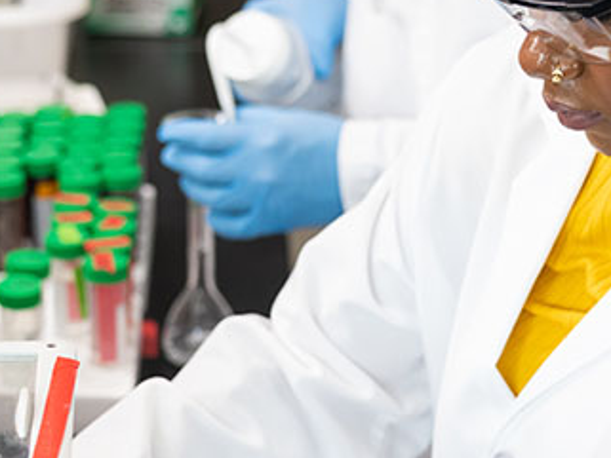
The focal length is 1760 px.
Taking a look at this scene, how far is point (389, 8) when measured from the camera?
230 cm

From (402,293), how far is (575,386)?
277 millimetres

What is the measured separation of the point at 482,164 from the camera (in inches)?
61.7

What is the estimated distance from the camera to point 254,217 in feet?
7.00

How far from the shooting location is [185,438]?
159 cm

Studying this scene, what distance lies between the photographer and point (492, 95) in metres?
1.57

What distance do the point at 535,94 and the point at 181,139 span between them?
699 mm

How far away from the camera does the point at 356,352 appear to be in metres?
1.64

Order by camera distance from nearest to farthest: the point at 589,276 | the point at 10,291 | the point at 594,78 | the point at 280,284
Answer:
the point at 594,78 → the point at 589,276 → the point at 10,291 → the point at 280,284

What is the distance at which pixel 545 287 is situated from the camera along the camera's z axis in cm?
149

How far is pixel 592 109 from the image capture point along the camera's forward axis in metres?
1.26

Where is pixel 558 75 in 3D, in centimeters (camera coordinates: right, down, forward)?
(18, -11, 126)

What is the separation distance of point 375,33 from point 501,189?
0.85 meters

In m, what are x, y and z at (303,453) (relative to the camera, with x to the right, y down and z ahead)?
(0.00, 0.21, 1.63)

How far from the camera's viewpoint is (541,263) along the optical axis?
1.45m

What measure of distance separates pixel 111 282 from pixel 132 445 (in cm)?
33

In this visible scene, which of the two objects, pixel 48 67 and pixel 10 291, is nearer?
pixel 10 291

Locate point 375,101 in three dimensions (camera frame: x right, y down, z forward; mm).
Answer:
(96, -173, 2389)

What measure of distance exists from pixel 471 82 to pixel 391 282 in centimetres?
20

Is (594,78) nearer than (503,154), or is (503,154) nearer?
(594,78)

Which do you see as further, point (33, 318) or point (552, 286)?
point (33, 318)

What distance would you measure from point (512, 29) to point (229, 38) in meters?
0.65

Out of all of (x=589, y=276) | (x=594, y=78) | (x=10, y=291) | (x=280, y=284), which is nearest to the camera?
(x=594, y=78)
